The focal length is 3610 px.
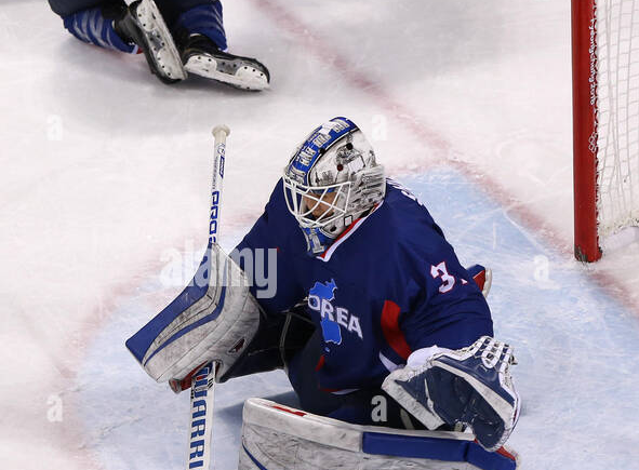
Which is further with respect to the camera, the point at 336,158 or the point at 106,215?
the point at 106,215

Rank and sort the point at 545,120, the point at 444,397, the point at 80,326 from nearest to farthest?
the point at 444,397 → the point at 80,326 → the point at 545,120

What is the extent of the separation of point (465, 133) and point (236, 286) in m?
2.88

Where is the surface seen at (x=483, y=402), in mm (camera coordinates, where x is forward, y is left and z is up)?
(7002, -319, -325)

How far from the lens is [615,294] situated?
30.1 ft

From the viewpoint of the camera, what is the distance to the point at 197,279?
26.2ft

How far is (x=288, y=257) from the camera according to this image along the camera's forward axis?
25.8 ft

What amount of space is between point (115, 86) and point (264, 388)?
9.49 ft

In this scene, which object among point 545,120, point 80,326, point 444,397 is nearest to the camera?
point 444,397

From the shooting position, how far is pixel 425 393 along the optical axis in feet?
23.5

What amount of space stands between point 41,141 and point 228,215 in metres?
0.97

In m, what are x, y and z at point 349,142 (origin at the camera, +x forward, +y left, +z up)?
(7.30, -0.06, 0.19)

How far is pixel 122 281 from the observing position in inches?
371

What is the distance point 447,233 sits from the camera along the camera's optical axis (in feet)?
31.7

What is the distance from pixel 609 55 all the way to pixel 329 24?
2297 millimetres

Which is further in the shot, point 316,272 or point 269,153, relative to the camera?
point 269,153

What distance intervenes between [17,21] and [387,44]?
128 centimetres

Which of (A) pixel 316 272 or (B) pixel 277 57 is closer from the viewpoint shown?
(A) pixel 316 272

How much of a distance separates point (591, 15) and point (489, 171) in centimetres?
131

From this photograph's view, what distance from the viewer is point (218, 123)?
35.5 feet

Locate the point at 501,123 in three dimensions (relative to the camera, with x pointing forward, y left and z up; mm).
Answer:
(10710, -537, 329)

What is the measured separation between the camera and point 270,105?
11.0 m

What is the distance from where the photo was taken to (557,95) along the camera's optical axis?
10983 millimetres
